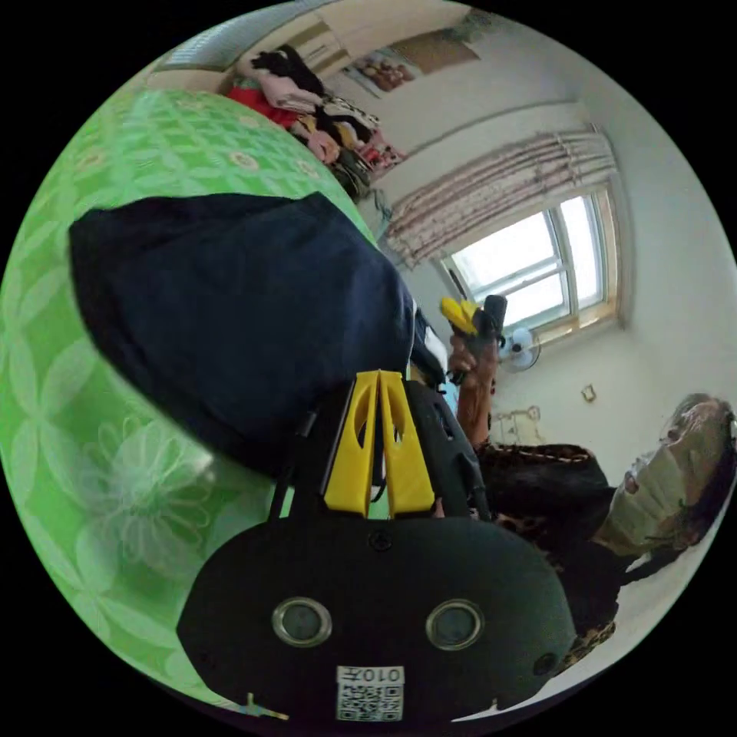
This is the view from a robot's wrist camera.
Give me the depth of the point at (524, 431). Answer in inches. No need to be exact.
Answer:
Maybe 117 in.
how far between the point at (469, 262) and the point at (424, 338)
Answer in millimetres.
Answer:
approx 2301 mm
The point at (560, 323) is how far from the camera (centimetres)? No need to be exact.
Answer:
Approximately 314 cm.
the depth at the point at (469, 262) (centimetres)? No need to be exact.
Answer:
Approximately 283 cm.
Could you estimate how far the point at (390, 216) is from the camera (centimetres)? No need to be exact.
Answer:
It's roughly 190 cm from the lens.
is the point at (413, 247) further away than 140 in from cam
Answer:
no
